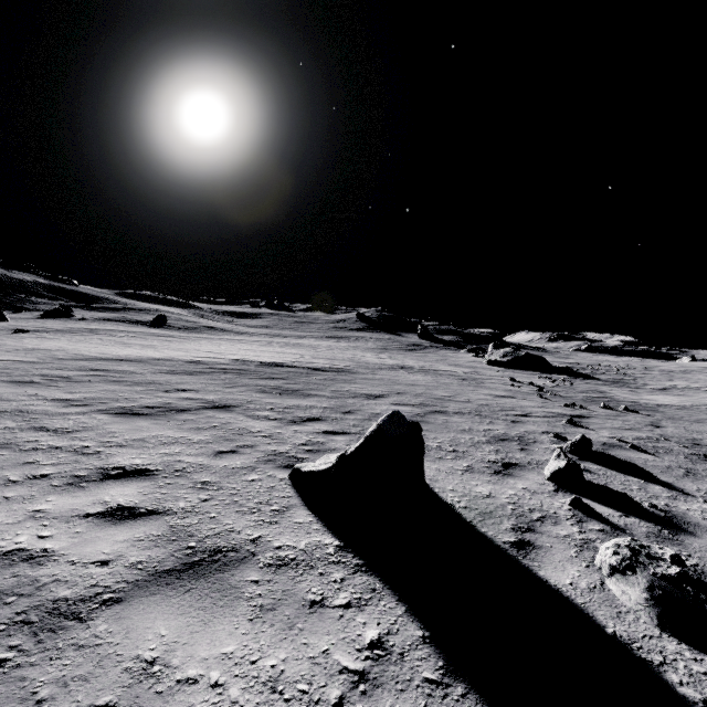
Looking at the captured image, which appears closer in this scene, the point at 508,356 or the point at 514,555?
the point at 514,555

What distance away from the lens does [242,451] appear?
555cm

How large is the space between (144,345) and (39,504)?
19.7 metres

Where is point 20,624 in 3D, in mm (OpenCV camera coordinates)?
(-1980, 1612, 2102)

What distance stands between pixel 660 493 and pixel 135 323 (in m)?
48.2

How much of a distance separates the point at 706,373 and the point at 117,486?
57.1 meters

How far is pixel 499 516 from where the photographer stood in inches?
167

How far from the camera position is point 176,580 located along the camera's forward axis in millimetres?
2605

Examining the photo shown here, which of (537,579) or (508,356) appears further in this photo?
(508,356)

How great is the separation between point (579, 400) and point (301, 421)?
13.3m

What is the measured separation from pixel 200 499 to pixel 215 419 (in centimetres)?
359

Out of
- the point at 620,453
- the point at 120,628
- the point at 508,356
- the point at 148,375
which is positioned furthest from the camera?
the point at 508,356

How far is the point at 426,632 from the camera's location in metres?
2.38

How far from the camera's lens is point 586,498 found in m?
5.09

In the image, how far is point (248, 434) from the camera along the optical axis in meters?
6.43

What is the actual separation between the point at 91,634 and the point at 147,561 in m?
0.69

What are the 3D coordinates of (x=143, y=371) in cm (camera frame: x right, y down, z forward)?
(-724, 63, 1216)

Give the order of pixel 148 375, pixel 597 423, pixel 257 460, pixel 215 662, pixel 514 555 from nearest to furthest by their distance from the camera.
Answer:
pixel 215 662 < pixel 514 555 < pixel 257 460 < pixel 597 423 < pixel 148 375

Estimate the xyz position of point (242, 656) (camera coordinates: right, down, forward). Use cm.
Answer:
(-65, 176, 206)

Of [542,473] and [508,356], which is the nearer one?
[542,473]

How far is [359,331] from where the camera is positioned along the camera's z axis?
73625 millimetres

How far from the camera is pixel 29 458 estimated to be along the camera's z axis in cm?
442

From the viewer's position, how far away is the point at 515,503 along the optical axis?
4684 millimetres
